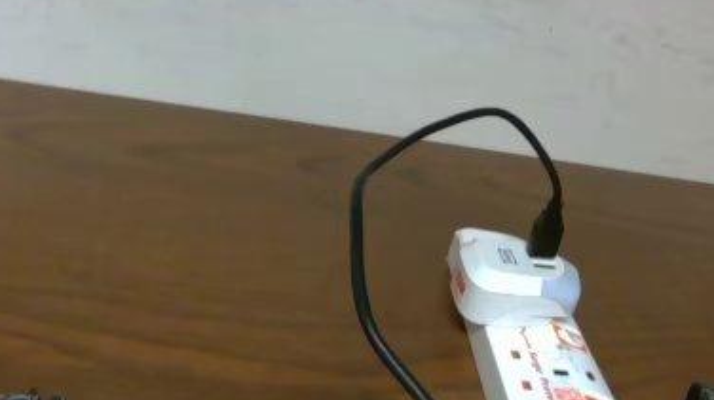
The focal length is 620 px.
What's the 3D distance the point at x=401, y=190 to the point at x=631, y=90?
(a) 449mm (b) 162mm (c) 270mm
c
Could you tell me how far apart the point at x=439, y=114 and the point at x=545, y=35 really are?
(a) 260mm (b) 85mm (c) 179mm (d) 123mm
d
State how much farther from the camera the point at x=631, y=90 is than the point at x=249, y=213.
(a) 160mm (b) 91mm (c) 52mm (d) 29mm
a
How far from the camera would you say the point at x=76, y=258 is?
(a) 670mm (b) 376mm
b
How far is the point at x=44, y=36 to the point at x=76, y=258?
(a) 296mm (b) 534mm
a
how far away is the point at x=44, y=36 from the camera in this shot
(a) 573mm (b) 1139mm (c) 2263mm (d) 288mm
a
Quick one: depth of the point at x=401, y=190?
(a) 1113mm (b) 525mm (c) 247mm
b
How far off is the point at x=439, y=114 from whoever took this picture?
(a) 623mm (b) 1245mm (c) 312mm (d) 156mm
a
